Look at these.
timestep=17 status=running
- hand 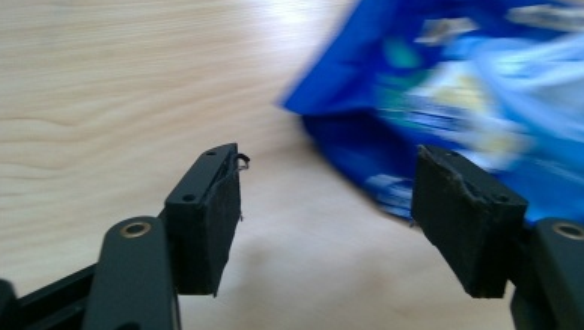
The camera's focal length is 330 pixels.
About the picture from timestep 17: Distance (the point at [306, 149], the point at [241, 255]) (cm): 6
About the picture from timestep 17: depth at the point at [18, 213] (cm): 14
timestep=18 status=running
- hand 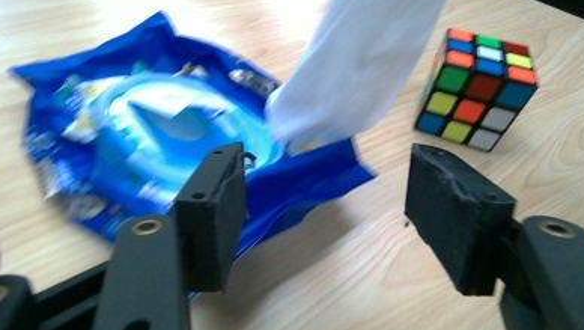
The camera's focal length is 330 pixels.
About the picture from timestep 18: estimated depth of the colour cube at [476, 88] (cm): 20
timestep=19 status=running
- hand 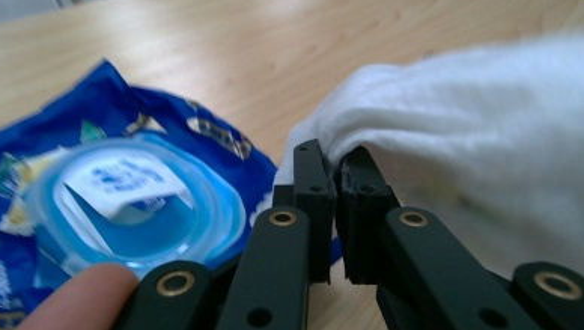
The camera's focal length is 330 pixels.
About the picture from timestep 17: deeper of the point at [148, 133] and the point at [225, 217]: point at [148, 133]
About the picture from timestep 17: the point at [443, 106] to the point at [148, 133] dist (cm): 14
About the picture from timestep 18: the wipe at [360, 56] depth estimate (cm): 14
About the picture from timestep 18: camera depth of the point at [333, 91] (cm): 15
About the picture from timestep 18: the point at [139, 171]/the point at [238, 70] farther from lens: point at [238, 70]
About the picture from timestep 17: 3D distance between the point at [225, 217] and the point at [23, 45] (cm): 20
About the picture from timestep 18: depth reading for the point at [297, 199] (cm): 16
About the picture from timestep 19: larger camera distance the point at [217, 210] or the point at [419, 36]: point at [419, 36]
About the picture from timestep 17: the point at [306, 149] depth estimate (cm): 15
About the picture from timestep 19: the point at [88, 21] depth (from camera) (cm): 35
